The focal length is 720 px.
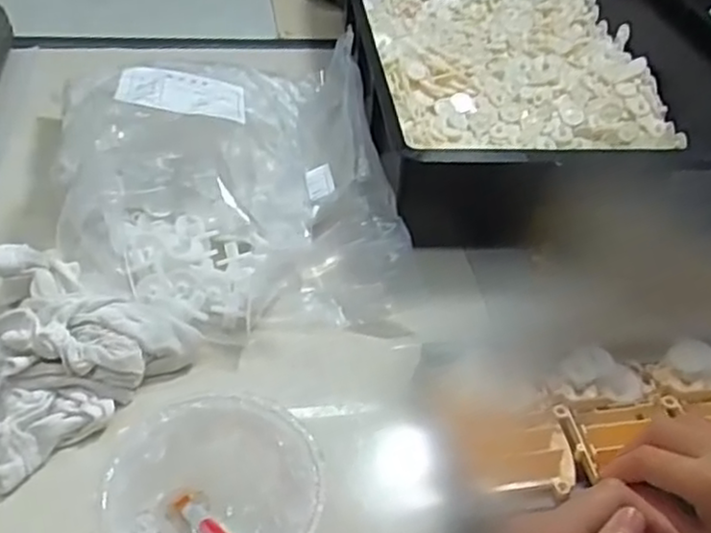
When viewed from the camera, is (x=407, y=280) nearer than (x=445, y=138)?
Yes

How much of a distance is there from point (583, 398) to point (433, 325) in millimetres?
196

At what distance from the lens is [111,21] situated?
89.5 cm

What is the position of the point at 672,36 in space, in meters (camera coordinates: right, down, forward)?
(0.338, -0.245, 0.760)

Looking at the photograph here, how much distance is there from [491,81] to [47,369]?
528mm

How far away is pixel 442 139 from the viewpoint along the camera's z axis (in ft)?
2.252

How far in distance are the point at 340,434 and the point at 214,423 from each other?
0.301ft

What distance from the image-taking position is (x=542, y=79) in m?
0.791

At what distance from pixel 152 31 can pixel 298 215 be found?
43.3 centimetres

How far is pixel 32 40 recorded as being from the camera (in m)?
0.823

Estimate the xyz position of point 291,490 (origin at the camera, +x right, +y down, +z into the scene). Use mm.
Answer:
(-34, 120, 392)

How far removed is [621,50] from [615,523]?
2.169 feet

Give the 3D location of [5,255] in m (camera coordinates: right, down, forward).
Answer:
(-0.238, -0.007, 0.496)

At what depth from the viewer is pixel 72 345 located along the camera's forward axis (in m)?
0.454

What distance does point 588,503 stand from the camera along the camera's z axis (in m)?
0.337

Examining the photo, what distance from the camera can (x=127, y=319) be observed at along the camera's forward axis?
1.599ft

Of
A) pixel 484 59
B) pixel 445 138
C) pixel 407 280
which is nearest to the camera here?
pixel 407 280

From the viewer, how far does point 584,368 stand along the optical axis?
471 millimetres

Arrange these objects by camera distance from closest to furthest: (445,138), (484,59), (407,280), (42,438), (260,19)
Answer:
(42,438)
(407,280)
(445,138)
(484,59)
(260,19)

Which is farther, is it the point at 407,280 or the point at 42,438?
the point at 407,280

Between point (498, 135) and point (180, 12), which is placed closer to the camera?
point (498, 135)

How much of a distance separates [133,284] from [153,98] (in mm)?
149

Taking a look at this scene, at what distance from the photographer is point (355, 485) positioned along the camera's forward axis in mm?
455
